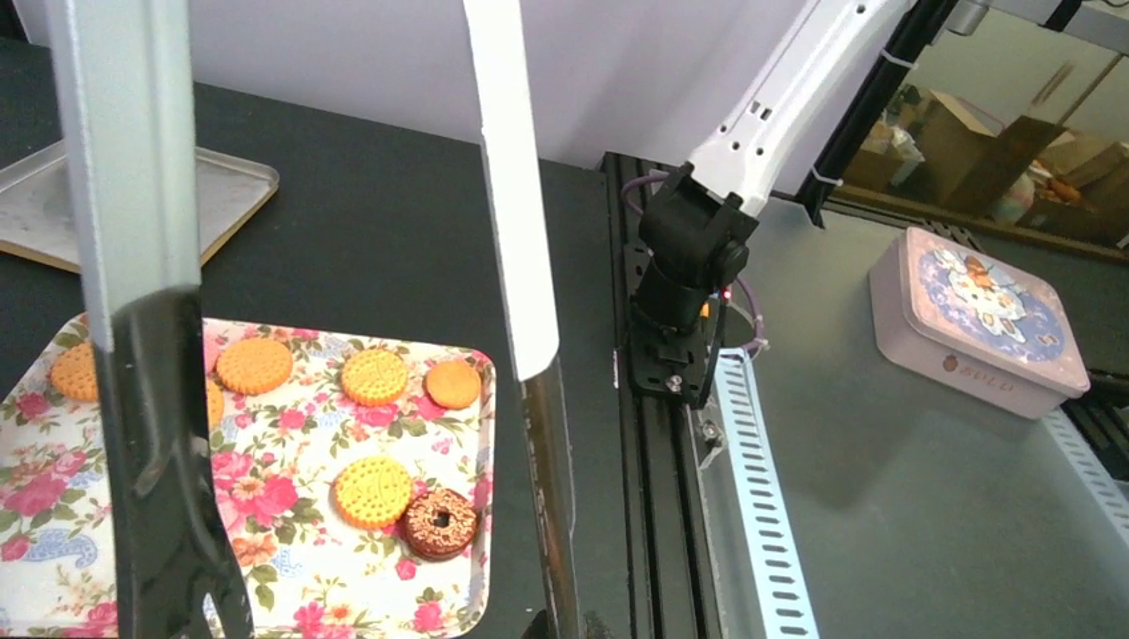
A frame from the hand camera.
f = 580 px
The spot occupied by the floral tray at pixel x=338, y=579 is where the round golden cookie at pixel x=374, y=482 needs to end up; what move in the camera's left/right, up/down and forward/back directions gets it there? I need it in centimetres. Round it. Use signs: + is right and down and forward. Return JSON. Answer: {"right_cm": -1, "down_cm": 5, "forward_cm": -3}
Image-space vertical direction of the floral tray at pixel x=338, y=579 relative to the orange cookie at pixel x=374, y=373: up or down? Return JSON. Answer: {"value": "down"}
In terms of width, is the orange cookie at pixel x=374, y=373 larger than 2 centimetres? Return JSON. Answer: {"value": true}
